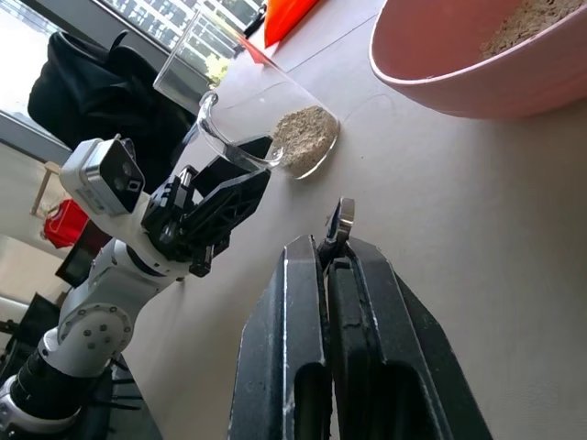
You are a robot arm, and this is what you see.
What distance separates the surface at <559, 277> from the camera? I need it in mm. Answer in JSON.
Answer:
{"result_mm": 126}
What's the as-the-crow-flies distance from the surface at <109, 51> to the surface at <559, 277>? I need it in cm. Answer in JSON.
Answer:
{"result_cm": 101.8}
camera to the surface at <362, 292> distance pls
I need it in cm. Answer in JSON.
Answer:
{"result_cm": 7.0}
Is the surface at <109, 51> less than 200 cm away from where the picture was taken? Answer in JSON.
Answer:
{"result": true}
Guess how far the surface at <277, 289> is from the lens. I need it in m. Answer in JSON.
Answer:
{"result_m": 0.072}
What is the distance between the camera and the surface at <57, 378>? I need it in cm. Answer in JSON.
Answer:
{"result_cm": 28.5}
